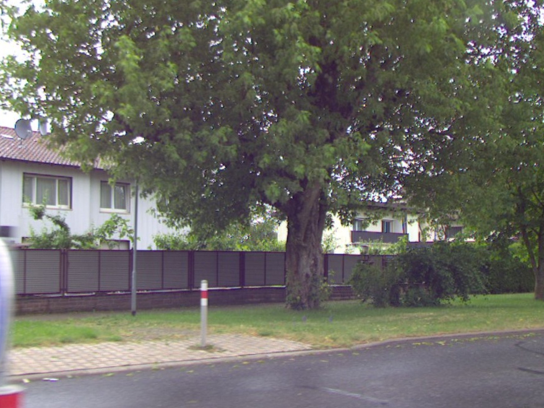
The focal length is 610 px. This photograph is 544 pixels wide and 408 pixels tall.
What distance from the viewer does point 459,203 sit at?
22.1 m

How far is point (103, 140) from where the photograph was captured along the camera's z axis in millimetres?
12220

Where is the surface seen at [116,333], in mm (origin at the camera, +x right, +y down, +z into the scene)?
(-2326, 1852, 8806)

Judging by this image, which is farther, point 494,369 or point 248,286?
point 248,286

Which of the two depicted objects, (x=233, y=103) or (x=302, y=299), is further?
(x=302, y=299)

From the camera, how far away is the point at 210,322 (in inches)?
428

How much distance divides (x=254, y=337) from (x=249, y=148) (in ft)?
18.3

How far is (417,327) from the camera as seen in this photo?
33.2 feet

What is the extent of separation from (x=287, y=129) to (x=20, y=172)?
1943cm

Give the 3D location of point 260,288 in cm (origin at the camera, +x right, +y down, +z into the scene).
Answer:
(-46, 301, 2246)

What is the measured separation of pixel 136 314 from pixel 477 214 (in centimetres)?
1360

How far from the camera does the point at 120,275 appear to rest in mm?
18492

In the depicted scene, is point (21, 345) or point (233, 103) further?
point (233, 103)

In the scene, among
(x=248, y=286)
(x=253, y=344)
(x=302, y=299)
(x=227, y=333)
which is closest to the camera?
(x=253, y=344)

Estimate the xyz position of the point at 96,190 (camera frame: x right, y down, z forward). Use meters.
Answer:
(-8.91, -0.68, 30.15)

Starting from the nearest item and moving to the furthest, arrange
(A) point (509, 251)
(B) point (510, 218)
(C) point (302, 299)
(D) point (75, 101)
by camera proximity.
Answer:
(D) point (75, 101) → (C) point (302, 299) → (B) point (510, 218) → (A) point (509, 251)

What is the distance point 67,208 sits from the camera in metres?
28.7

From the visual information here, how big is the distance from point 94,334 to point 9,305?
8.35m

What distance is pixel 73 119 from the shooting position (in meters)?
13.1

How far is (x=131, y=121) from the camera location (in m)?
11.7

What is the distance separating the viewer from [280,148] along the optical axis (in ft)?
43.9

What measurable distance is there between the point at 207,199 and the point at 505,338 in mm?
8290

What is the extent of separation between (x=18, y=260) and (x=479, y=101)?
12.2 meters
